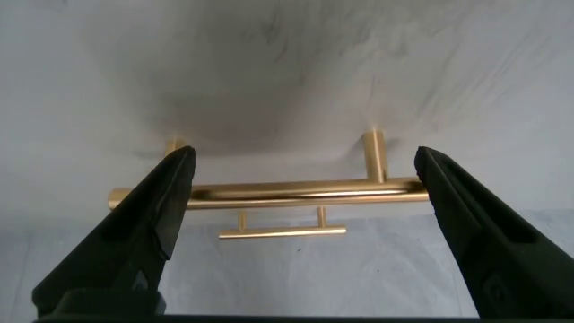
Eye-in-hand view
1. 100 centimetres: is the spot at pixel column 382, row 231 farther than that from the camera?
Nope.
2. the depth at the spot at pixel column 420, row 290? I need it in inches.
20.7 inches.
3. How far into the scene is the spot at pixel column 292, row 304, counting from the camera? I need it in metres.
0.508 metres.
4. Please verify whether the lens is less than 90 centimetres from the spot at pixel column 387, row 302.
Yep.
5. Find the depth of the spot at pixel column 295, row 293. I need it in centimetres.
51.3 centimetres.
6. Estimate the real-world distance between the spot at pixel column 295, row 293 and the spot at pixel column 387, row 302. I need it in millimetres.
163 millimetres.
